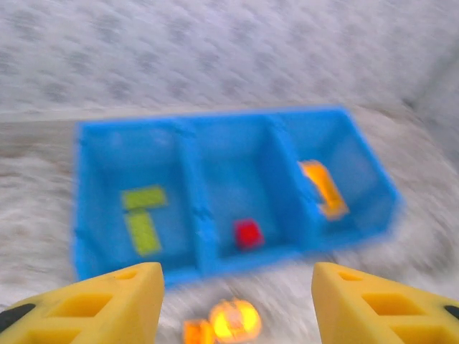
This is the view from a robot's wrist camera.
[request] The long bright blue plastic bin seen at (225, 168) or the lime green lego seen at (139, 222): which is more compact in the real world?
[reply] The lime green lego.
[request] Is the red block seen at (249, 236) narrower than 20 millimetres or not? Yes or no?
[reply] No.
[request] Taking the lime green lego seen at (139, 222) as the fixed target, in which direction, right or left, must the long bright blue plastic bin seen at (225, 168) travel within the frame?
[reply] Left.
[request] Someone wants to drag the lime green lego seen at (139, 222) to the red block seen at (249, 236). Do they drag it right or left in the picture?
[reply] Right.
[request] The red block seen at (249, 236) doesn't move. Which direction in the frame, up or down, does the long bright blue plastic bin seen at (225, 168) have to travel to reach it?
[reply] Down.
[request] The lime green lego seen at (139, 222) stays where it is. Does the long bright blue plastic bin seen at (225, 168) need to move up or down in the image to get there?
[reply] Down.
